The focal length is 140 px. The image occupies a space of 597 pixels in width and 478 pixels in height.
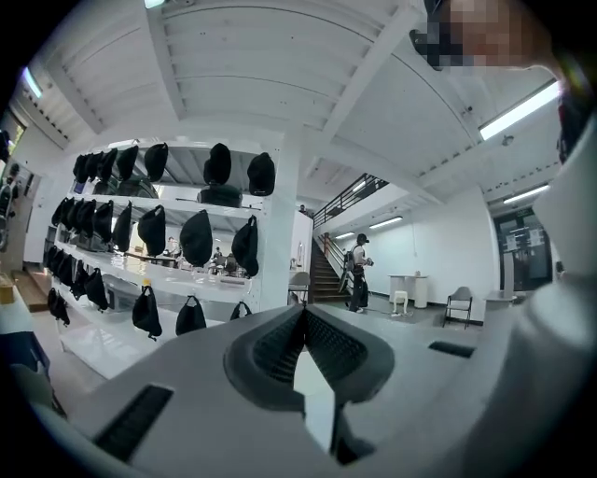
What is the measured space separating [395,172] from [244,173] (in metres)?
2.188

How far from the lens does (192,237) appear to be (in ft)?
1.698

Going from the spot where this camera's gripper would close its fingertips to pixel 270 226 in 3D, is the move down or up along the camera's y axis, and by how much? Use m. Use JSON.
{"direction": "up", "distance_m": 0.130}

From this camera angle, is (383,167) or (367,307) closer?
(383,167)

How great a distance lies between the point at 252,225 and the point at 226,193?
388 millimetres

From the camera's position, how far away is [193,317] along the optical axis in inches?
19.07

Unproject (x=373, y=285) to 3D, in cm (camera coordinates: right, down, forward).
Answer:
(229.0, 156.8, 400.6)

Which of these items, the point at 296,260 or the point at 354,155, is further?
the point at 296,260

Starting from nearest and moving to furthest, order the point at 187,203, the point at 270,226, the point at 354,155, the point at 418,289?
the point at 187,203 < the point at 270,226 < the point at 354,155 < the point at 418,289

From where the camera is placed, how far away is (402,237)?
134.28 inches

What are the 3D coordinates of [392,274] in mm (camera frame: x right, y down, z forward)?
(2596, 1097, 3516)

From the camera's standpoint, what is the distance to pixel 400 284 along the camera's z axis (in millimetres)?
2974

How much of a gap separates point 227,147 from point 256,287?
77.8cm

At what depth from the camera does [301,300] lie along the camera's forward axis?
2874 millimetres

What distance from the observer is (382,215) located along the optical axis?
376.2cm

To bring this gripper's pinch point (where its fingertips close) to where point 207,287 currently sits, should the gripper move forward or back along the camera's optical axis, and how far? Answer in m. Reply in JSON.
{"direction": "forward", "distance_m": 0.489}

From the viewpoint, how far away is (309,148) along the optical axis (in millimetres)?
1580

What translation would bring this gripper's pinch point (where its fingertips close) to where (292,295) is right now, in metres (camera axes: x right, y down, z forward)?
(-0.224, 1.526, 3.415)

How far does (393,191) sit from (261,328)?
3.377 metres

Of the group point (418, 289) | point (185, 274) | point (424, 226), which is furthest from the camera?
point (424, 226)

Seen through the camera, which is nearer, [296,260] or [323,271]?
[296,260]

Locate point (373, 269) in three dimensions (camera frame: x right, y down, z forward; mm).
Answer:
(2323, 1083, 4136)

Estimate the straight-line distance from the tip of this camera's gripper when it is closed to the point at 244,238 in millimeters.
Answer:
558

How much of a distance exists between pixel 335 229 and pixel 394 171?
2965 mm

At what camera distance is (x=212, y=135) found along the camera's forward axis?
133.6cm

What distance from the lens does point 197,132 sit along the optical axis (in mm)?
1239

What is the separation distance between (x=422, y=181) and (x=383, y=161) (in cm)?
95.2
